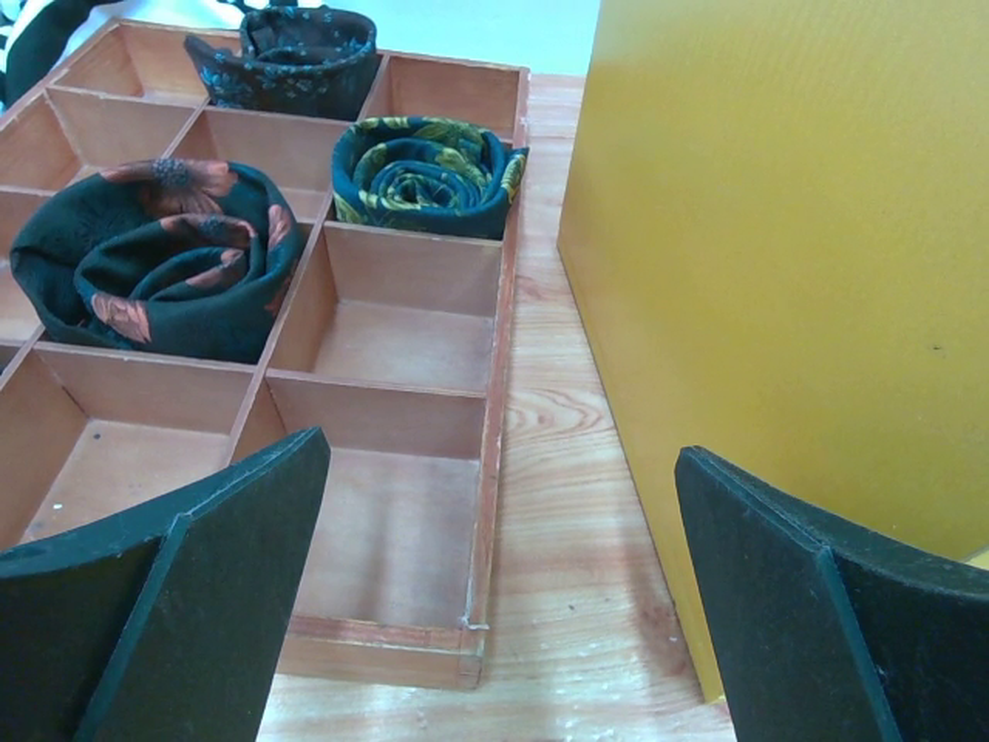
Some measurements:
Prompt: In this image, is the brown divided tray near [495, 449] less than 5 in from the tips of the fingers? Return a boolean.
Response: true

